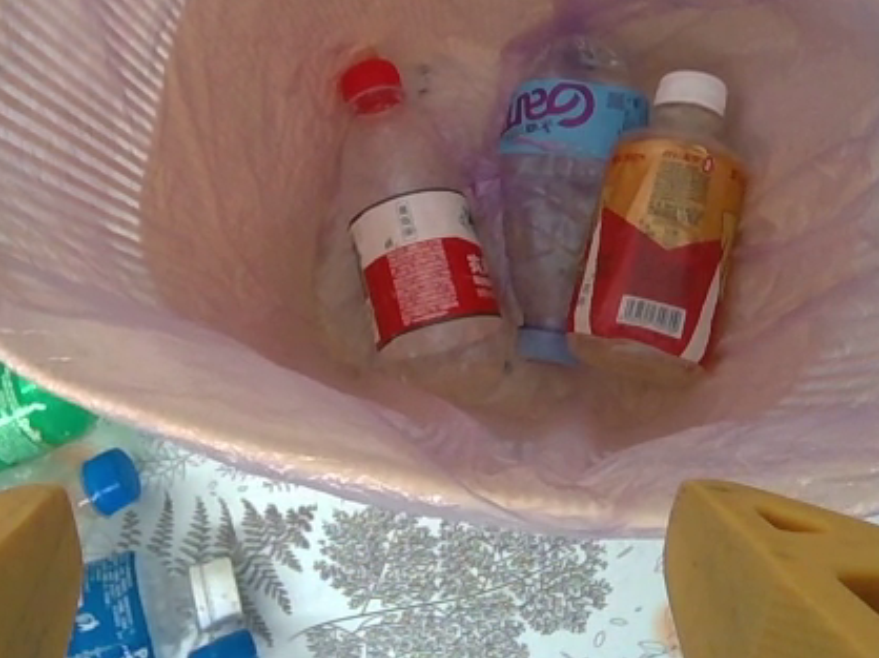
**Question:** For the red-capped bottle near [411, 259] to have a smaller x coordinate than the orange-labelled bottle near [657, 247], which way must the x-axis increase across the image: left or right?
[A] left
[B] right
**Answer:** B

**Question:** If you walked around to the far side and faced the camera, would the blue-labelled bottle near [556, 194] be on your right or left relative to the red-capped bottle near [411, 259]?
[A] left
[B] right
**Answer:** A

**Question:** Is the claim 'the orange-labelled bottle near [657, 247] is not on the right side of the photo' correct?
[A] yes
[B] no
**Answer:** B

**Question:** To close the horizontal gap between the blue-labelled bottle near [556, 194] and the gripper by moving only the blue-labelled bottle near [556, 194], should it be shifted right or left?
[A] right
[B] left
**Answer:** B

